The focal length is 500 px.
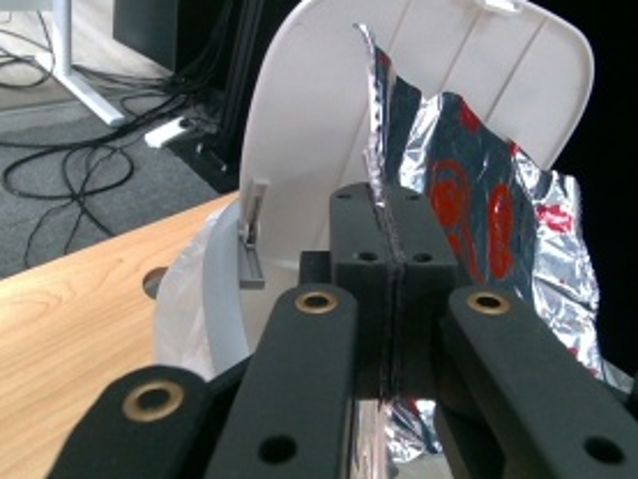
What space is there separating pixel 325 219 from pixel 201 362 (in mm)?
91

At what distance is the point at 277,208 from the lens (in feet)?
0.765

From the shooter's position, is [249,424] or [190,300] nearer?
[249,424]

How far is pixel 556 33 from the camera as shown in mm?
211

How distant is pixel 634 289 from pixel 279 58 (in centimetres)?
113.5

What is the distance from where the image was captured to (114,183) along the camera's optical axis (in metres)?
1.568

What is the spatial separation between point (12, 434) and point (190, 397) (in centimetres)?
39.4

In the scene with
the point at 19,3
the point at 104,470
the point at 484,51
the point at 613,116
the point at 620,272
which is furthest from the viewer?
the point at 19,3

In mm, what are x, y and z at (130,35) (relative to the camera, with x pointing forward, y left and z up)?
(2000, 747, 811)

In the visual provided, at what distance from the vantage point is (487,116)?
23.4 centimetres

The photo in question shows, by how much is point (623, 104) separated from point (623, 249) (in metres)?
0.309

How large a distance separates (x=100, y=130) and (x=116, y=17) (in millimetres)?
582

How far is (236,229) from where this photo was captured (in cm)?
23.2

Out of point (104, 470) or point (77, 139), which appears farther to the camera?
point (77, 139)

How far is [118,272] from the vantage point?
513 mm

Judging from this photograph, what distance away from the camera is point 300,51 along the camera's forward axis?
187 mm

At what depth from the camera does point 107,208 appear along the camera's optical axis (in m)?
1.483

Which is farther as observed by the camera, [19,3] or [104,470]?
[19,3]

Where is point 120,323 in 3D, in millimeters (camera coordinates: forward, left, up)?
(469, 182, -77)

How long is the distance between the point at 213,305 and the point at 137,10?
2.020 meters

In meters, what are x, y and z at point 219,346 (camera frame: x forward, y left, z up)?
(0.189, 0.037, -0.040)

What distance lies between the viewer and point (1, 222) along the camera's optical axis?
1.330 m

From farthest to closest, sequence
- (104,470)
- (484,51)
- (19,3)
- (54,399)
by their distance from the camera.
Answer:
(19,3) > (54,399) > (484,51) > (104,470)
